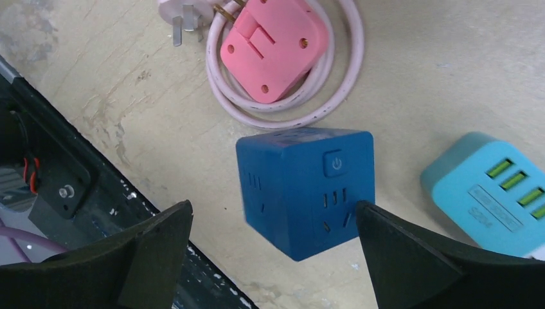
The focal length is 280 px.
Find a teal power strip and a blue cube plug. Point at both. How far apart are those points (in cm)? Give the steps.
Teal power strip: pixel (483, 183), depth ≈ 15.0 cm
Blue cube plug: pixel (307, 165), depth ≈ 13.3 cm
Gap across the image ≈ 9.8 cm
Depth gap = 15.0 - 13.3 = 1.7 cm
Distance = sqrt(gap across the image^2 + depth gap^2) = sqrt(9.8^2 + 1.7^2) = 9.9 cm
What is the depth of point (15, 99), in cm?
27.5
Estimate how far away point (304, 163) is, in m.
0.132
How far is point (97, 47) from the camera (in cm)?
24.2
